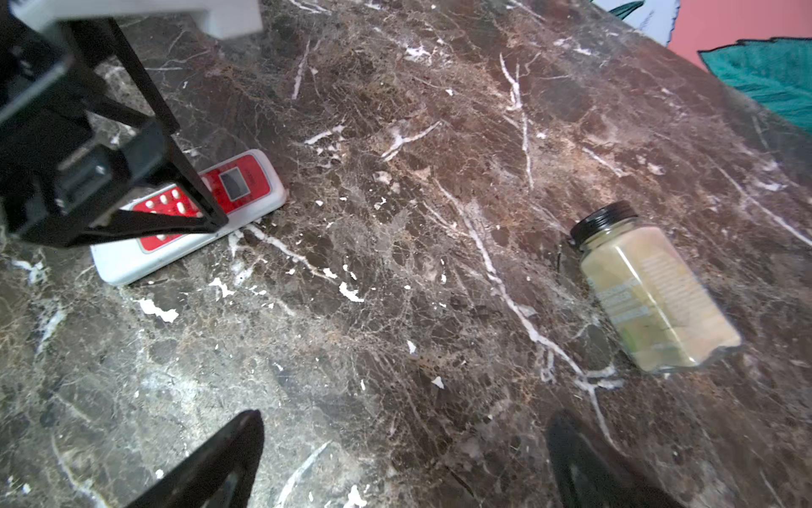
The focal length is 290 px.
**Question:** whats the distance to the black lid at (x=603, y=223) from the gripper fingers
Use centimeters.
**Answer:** It measures 19.3 cm.

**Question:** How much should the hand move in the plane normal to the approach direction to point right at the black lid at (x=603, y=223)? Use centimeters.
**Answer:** Move 14.4 cm to the right and 2.1 cm up.

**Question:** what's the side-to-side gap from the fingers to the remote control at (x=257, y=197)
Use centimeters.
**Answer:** Probably 10.9 cm to the left.

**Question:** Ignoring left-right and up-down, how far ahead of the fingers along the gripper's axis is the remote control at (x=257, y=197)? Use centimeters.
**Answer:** About 15.7 cm, forward only.

